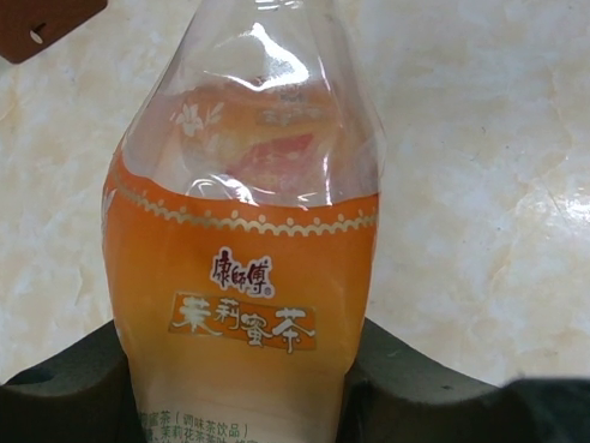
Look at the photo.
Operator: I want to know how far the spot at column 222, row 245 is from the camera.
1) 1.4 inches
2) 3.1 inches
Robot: 2) 3.1 inches
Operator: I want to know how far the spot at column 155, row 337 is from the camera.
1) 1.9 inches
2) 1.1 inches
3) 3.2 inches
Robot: 3) 3.2 inches
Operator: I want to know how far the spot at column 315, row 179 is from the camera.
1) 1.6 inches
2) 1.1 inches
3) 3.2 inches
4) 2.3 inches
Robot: 3) 3.2 inches
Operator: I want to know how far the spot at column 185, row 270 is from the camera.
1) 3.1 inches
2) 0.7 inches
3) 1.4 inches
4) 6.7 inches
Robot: 1) 3.1 inches
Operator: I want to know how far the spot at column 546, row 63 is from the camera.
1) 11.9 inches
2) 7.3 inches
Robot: 1) 11.9 inches
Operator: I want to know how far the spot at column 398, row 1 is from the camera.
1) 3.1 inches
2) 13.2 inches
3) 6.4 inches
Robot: 2) 13.2 inches
